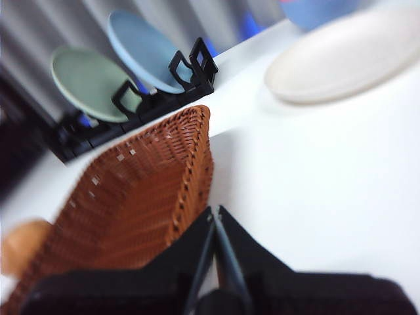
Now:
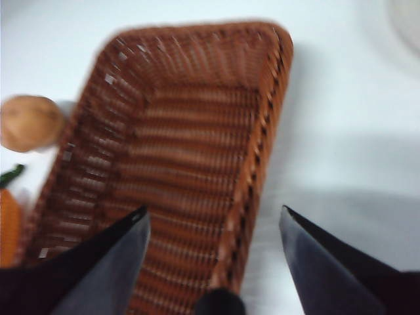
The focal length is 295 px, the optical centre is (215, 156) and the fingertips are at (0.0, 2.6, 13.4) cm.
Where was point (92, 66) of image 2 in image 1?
[82, 173]
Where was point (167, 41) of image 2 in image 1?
[134, 143]
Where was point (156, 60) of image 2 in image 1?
[129, 163]
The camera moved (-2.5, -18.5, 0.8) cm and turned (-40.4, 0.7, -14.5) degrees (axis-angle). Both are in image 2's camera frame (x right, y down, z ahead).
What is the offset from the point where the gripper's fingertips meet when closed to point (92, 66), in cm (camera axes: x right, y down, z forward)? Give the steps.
Same point in image 1: (82, 173)
Lens distortion: small
Without the rotation = (82, 173) rotated by (40.4, -0.7, 14.5) degrees = (68, -118)
Shift in y = -118 − 66 = -184 px
Pixels from centre = -118 − 156 = -274 px
Depth = (focal length × move down − pixels from centre × move ahead) ÷ shift = (295 × (-18.5) − (-274) × 0.8) ÷ (-184) = (-5457.5 − (-219.2)) ÷ (-184) = -5238.3 ÷ (-184) = 28.5 cm
Right of the camera ≈ -11.7 cm
Down from the camera ≈ -8.6 cm
Offset = (right, down, depth) − fingertips = (-11.7, -8.6, 28.5) − (0.0, 2.6, 13.4) = (-11.7, -11.2, 15.1) cm
If I closed now, would that point be between the fingertips? no
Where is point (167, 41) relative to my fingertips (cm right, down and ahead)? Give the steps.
Same point in image 1: (134, 143)
Lens distortion: small
Without the rotation = (134, 143) rotated by (40.4, -0.7, 14.5) degrees = (139, -151)
Shift in y = -151 − 41 = -192 px
Pixels from centre = -151 − 156 = -307 px
Depth = (focal length × move down − pixels from centre × move ahead) ÷ shift = (295 × (-18.5) − (-307) × 0.8) ÷ (-192) = (-5457.5 − (-245.6)) ÷ (-192) = -5211.9 ÷ (-192) = 27.1 cm
Right of the camera = (x − centre x) × depth ÷ focal length = (167 − 215) × 27.1 ÷ 295 = -4.4 cm
Down from the camera = (y − centre y) × depth ÷ focal length = (41 − 156) × 27.1 ÷ 295 = -10.6 cm
Offset = (right, down, depth) − fingertips = (-4.4, -10.6, 27.1) − (0.0, 2.6, 13.4) = (-4.4, -13.2, 13.7) cm
If I closed now, would that point be between the fingertips? no
